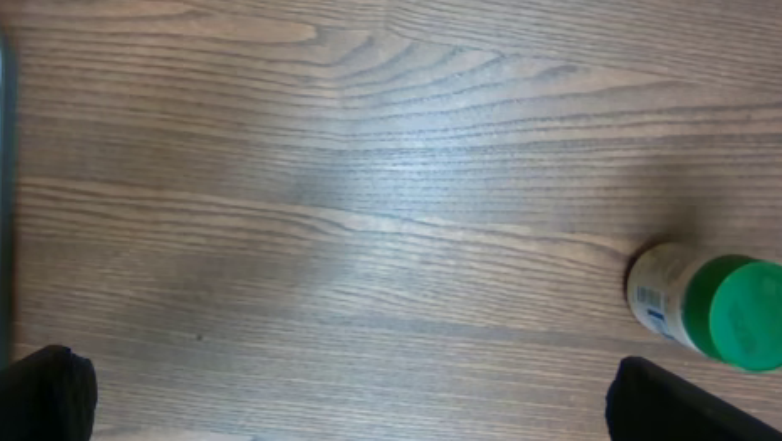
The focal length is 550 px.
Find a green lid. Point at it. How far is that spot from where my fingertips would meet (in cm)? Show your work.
Where the fingertips would meet: at (342, 380), depth ≈ 9.5 cm
Green lid: at (745, 297), depth ≈ 29.1 cm
Forward = object depth − fingertip depth = 29.1 − 9.5 = 19.6 cm
Right of the fingertips ≈ 21.5 cm
Down from the fingertips ≈ 2.6 cm
Straight-line distance = √(forward² + right² + down²) = √(19.6² + 21.5² + 2.6²) = 29.2 cm
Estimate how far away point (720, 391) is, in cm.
40.6
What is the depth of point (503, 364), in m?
0.389
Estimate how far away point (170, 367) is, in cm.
36.8
